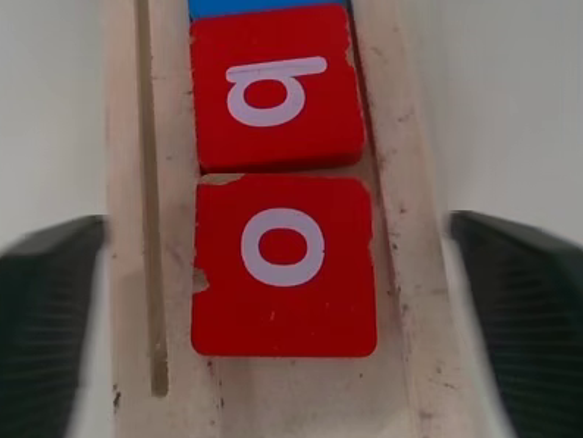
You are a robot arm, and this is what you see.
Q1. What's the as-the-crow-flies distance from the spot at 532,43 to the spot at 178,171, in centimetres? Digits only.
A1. 7.7

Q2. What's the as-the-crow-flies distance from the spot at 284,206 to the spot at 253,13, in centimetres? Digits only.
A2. 3.8

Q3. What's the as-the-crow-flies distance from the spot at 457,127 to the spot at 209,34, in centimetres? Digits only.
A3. 5.2

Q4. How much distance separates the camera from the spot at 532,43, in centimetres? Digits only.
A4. 12.1

